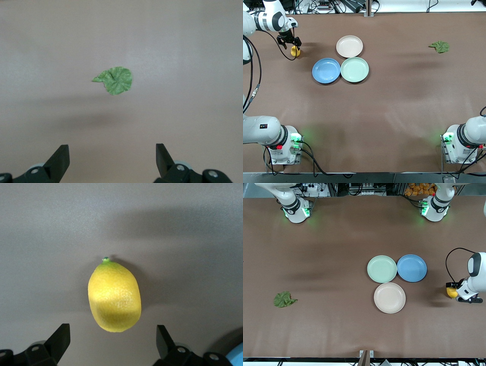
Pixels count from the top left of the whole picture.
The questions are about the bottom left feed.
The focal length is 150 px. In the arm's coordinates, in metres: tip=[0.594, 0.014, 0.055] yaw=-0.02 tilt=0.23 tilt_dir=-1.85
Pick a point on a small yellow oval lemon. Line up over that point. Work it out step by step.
Small yellow oval lemon: at (114, 296)
Where the gripper would land: (113, 329)
Gap right in the picture ≈ 0.002 m
Gap up in the picture ≈ 0.042 m
Picture right, in the arm's axes = (cos(yaw), sin(yaw)) = (cos(-0.02), sin(-0.02)) = (1.000, -0.020)
Picture up, in the arm's axes = (-sin(yaw), cos(yaw)) = (0.020, 1.000)
Move = gap right × picture right + gap up × picture up = 0.002 × (1.000, -0.020) + 0.042 × (0.020, 1.000) = (0.003, 0.042) m
Goal = tip + move = (0.594, 0.014) + (0.003, 0.042) = (0.597, 0.056) m
Distance to move = √(0.003² + 0.042²) = 0.042 m
Lined up before moving (within 0.02 m)? 0.042 ≥ 0.02, so no
